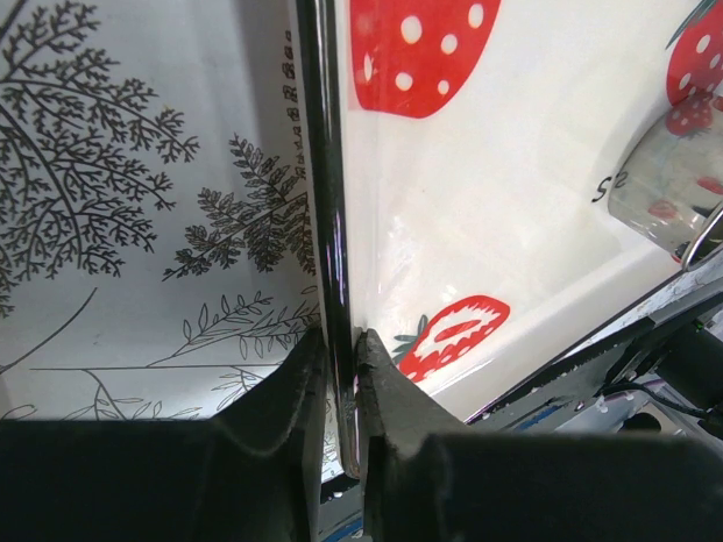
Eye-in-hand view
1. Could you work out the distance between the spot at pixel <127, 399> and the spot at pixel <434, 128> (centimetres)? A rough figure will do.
10 centimetres.
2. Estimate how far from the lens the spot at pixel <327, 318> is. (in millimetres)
135 millimetres.
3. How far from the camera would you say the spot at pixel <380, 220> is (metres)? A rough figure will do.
0.13 metres.
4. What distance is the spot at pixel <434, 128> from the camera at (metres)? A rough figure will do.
0.12 metres.
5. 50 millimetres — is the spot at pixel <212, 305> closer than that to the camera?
No.
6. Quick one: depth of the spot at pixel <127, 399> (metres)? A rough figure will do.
0.12 metres.
